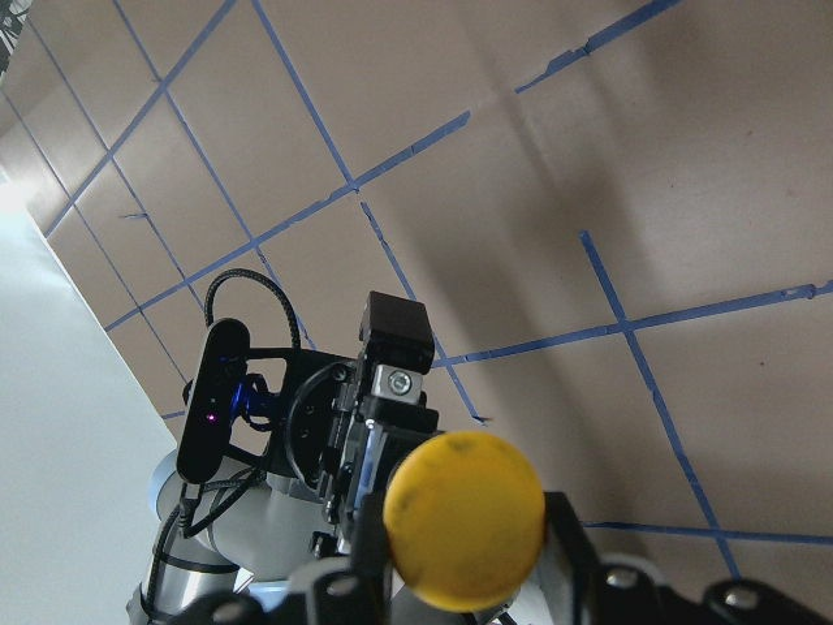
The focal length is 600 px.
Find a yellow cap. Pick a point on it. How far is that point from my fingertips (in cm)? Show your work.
Where the fingertips would meet: pixel (464, 535), depth ≈ 16.0 cm
Yellow cap: pixel (466, 521), depth ≈ 13.8 cm
Forward = object depth − fingertip depth = 13.8 − 16.0 = -2.2 cm
Right of the fingertips ≈ -0.1 cm
Down from the fingertips ≈ -1.1 cm
Distance = √(forward² + right² + down²) = √((-2.2)² + (-0.1)² + (-1.1)²) = 2.5 cm
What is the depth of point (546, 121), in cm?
51.7
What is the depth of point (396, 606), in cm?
40.8
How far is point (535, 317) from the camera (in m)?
0.62
